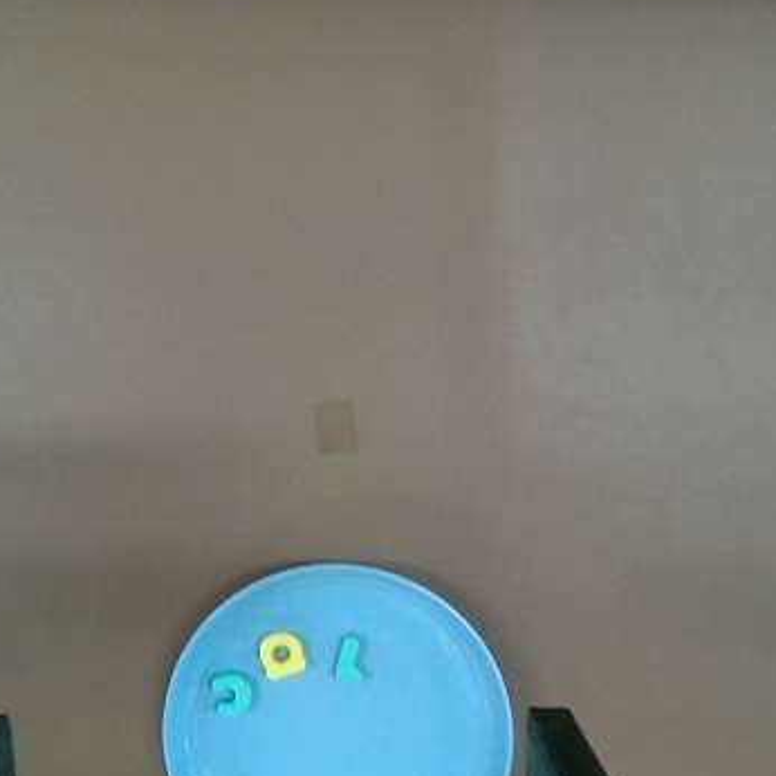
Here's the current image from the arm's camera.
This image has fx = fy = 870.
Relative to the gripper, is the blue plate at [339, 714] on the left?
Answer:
no
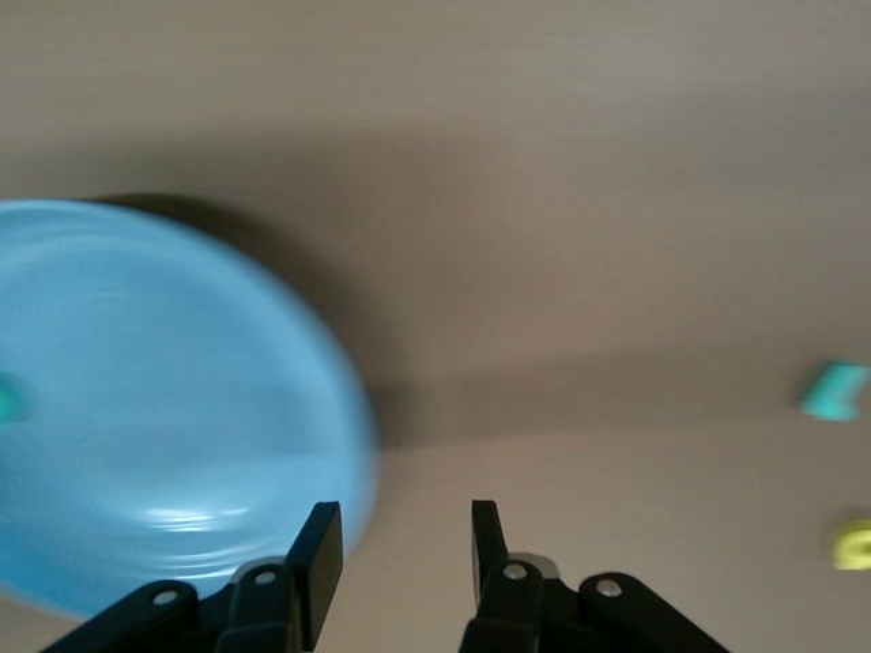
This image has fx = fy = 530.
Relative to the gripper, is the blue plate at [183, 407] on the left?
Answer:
yes
